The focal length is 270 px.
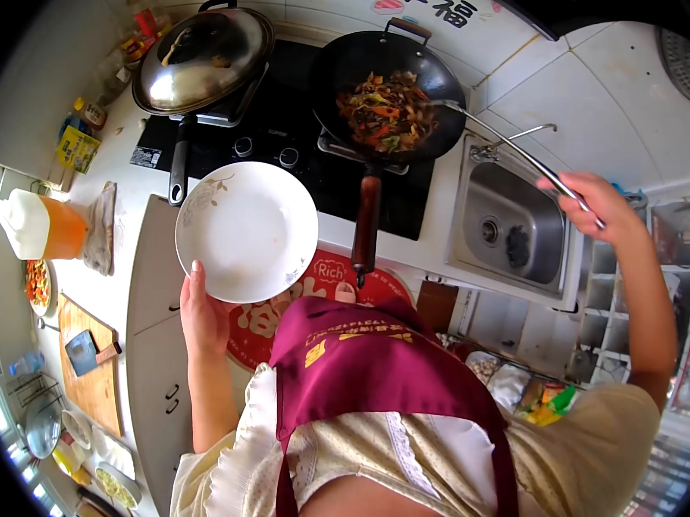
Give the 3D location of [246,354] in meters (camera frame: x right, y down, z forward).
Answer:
(-0.526, 0.503, 1.269)

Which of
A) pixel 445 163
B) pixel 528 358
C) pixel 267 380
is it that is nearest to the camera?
pixel 267 380

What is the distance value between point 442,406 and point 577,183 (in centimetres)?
30.4

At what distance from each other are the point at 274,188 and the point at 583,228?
0.429m

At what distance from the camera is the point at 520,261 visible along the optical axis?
2.627ft

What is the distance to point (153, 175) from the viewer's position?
0.485 metres

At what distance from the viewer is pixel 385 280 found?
1.393 metres

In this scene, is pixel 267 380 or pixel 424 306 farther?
pixel 424 306

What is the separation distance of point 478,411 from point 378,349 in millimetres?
123

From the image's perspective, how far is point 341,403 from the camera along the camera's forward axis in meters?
0.227

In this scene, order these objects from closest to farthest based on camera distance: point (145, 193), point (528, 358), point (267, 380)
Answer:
point (267, 380) → point (145, 193) → point (528, 358)

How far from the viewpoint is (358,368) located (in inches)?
9.67

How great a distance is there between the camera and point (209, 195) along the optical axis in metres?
0.350

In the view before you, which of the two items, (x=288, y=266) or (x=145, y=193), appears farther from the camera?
(x=145, y=193)

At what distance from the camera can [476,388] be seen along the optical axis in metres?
0.228

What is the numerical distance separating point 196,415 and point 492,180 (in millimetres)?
1163

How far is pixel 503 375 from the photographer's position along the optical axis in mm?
835

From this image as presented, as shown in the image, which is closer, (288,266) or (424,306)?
(288,266)

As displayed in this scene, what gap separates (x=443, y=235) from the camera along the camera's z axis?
599 mm

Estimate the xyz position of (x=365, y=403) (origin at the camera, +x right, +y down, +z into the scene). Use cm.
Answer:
(1.8, 14.2, 23.3)

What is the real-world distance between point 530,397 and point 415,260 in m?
0.658

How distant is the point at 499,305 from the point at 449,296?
35.3 centimetres

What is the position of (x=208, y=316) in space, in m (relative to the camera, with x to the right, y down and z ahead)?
(-0.172, 0.072, 0.298)
